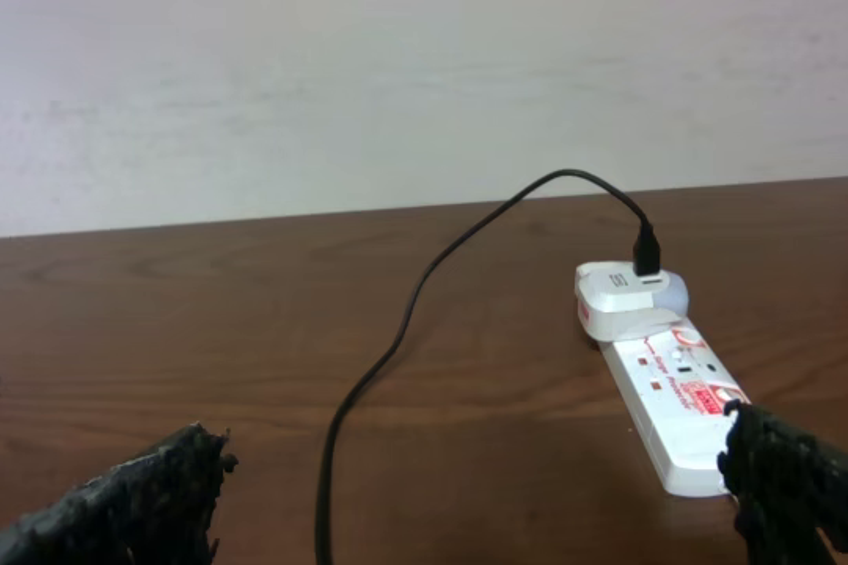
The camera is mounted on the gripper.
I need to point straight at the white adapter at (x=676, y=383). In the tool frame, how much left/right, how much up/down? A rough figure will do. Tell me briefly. Move 13 cm to the right and 11 cm down.
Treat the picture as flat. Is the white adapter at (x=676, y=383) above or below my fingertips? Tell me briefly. In the picture, the white adapter at (x=676, y=383) is above the fingertips.
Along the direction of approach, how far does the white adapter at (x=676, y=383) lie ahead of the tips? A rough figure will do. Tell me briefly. 18 cm.
